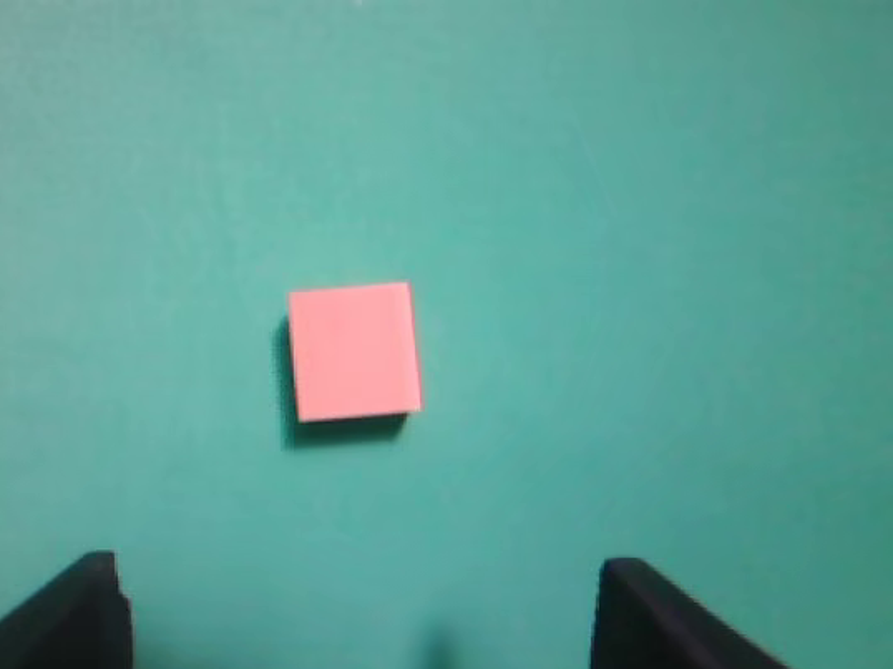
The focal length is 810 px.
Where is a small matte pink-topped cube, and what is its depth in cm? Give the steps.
Position in the image: (356, 364)
Edges: (349, 288), (360, 417)
Apparent size = √((360 - 349)² + (417 - 288)²) = 129 px
Physical size ≈ 3.1 cm
Depth = focal length × physical size / apparent size = 810 × 3.1 / 129 = 19.5 cm
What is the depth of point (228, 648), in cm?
21.7
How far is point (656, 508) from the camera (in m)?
0.22
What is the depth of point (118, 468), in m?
0.22
